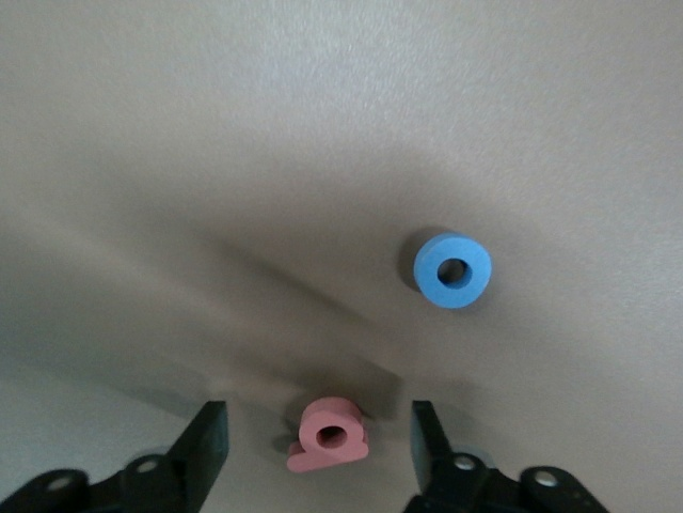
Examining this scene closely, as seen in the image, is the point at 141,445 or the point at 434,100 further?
the point at 141,445

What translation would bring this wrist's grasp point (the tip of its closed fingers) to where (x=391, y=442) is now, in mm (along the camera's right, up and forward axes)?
(29, -11, 1)

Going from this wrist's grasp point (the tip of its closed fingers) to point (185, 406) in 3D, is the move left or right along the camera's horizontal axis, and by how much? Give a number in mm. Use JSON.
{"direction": "left", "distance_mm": 52}

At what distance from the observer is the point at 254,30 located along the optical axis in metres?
0.12

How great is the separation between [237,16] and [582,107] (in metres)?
0.11

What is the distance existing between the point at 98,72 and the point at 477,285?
139 mm

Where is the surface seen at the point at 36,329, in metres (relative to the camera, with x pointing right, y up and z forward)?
(-0.115, -0.025, 0.152)

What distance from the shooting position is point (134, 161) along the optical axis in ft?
0.44

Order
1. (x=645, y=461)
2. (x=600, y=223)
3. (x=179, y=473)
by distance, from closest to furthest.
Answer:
(x=179, y=473), (x=600, y=223), (x=645, y=461)

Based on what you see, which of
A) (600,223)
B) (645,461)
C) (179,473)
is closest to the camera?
(179,473)

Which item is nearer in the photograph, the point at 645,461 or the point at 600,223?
the point at 600,223

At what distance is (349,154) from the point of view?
0.440 feet

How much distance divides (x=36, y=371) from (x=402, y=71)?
0.565ft

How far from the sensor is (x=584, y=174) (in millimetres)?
135

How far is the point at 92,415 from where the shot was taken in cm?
16.3

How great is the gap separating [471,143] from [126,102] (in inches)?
4.35

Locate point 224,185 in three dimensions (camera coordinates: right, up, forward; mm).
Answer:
(-40, 25, 137)

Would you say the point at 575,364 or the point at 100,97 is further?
the point at 575,364

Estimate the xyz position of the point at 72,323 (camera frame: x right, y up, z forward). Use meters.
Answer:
(-0.101, -0.023, 0.152)

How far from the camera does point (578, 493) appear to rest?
0.10m

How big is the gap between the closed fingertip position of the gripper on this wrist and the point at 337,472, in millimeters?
27

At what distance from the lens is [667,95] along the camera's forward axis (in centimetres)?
12.8

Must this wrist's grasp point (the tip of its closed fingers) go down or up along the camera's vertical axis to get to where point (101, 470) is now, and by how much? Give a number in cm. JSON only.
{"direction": "down", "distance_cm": 2.5}

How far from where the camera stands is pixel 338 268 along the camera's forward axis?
14.5 cm

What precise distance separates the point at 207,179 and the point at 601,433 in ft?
0.58

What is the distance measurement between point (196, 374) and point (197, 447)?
0.04 m

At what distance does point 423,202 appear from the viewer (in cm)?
13.8
